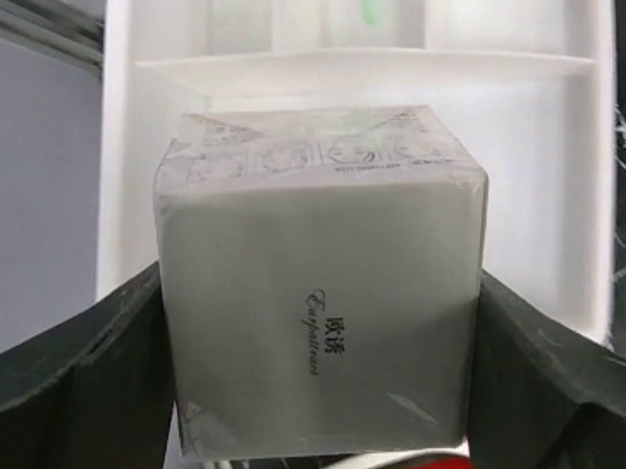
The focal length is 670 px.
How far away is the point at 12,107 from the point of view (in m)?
0.459

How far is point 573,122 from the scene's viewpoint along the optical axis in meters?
0.237

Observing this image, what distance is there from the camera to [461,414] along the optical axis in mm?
131

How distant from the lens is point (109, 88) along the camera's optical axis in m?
0.233

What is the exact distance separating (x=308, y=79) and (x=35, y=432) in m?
0.186

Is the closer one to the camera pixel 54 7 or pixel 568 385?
pixel 568 385

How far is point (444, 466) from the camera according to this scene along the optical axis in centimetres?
39.2

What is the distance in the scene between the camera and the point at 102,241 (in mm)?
235

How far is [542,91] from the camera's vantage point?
0.245 metres

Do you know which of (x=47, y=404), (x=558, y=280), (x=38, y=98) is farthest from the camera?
(x=38, y=98)

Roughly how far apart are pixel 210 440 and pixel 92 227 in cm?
39.9

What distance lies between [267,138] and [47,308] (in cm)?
34.7

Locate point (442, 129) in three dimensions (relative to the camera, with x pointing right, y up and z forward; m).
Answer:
(0.026, 0.021, 0.133)

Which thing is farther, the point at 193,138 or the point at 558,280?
the point at 558,280

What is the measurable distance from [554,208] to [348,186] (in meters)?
0.156

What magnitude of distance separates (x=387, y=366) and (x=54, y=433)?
0.064m

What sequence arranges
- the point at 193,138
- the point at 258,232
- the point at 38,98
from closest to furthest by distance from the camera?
1. the point at 258,232
2. the point at 193,138
3. the point at 38,98

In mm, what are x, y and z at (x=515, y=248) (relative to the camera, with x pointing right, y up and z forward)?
(74, -5, 244)

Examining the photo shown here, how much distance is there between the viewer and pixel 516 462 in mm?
100

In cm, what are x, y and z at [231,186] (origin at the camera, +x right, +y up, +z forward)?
(-1.3, 0.8, 11.0)

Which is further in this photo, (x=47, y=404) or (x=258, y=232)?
(x=258, y=232)

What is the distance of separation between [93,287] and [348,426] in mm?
387

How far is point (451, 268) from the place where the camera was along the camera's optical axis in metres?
0.117
